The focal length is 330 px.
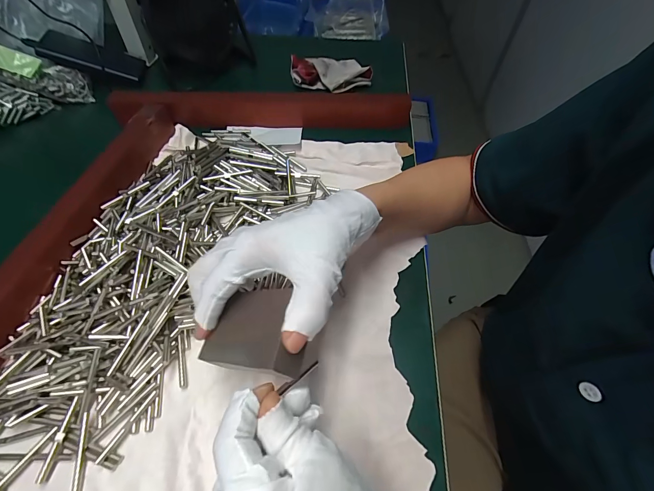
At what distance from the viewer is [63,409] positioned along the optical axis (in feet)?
0.82

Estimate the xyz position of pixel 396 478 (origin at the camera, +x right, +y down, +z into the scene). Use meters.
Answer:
(0.048, 0.161, 0.228)

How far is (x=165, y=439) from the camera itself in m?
0.24

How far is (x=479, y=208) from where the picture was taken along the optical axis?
348 millimetres

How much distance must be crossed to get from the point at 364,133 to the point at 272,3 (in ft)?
4.39

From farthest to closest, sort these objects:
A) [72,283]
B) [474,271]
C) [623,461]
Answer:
[474,271], [72,283], [623,461]

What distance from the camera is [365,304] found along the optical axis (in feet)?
0.99

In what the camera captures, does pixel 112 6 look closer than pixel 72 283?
No

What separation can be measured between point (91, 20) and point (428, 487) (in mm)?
714

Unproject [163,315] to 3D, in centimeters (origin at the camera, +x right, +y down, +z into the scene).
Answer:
(-13.4, 5.7, 27.0)

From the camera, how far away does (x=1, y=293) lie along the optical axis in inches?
11.43

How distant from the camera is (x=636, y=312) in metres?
0.16

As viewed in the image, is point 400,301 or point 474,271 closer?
point 400,301

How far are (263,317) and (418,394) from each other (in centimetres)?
14.2

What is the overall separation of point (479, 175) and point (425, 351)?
0.554 ft

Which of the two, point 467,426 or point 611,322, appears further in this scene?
point 467,426

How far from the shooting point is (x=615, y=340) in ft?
0.53

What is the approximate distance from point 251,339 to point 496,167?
0.25m

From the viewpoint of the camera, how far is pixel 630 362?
153mm

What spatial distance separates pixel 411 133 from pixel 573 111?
0.22m

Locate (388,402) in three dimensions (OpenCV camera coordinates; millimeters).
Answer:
(47, 121, 255)

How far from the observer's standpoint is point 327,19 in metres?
1.22

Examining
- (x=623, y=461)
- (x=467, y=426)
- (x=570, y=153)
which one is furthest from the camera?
(x=467, y=426)
